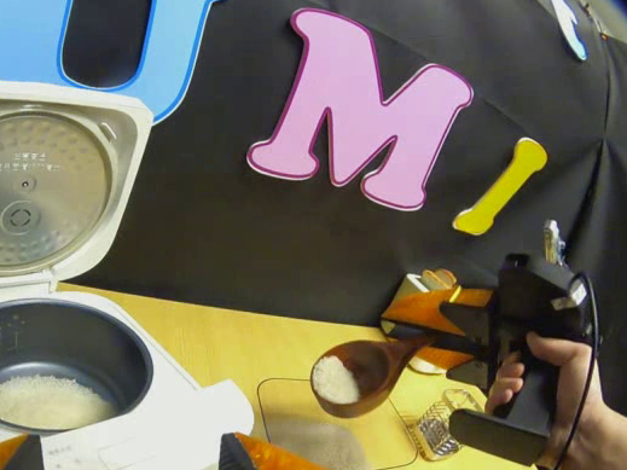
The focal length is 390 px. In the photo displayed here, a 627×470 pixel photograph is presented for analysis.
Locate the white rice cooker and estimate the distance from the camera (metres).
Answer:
(90, 429), 0.183 metres

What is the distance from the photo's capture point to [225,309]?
30.05 inches

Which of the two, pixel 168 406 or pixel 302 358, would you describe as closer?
pixel 168 406

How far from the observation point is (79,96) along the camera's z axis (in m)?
0.277

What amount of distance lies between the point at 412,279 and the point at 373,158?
0.351 metres

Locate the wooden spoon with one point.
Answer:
(365,375)

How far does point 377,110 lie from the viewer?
579mm

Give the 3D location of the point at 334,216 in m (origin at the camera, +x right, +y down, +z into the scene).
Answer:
(0.037, -0.035, 0.674)

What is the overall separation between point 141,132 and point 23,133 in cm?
12.0

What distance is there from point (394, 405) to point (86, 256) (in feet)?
1.949

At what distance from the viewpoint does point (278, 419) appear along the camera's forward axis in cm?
51.0

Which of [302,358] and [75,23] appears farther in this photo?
[302,358]

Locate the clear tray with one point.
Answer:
(329, 435)

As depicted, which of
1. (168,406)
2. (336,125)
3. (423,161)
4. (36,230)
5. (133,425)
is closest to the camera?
(133,425)

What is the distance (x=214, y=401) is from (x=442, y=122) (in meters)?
0.598

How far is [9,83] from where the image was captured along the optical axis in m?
0.225

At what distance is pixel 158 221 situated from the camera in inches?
22.26

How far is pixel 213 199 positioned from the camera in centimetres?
57.7

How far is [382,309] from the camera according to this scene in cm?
88.4

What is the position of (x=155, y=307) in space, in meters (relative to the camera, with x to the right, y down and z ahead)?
(-0.291, 0.155, 0.665)
